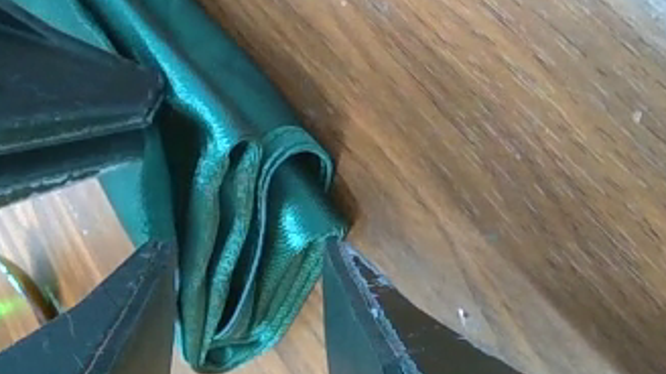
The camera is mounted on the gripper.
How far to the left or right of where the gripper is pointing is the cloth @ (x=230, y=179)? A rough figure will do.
4 millimetres to the left.
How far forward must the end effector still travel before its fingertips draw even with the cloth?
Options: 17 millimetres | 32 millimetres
32 millimetres
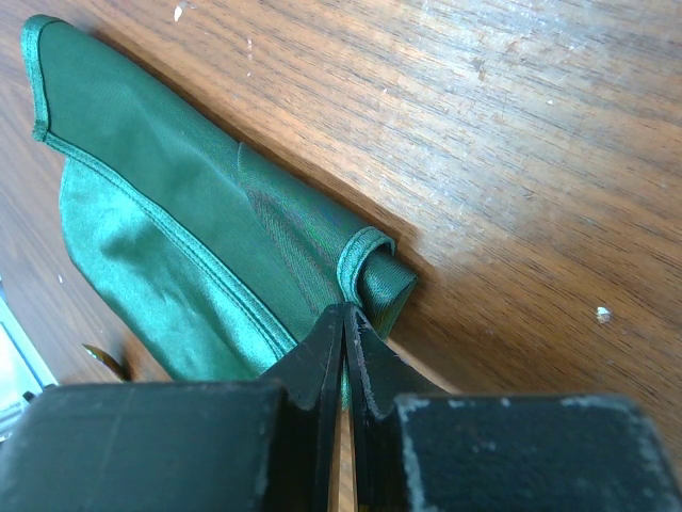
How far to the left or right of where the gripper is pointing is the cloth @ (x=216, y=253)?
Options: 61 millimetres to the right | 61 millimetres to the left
61 millimetres to the left
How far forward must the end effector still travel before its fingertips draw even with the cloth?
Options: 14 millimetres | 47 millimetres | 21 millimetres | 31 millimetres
47 millimetres
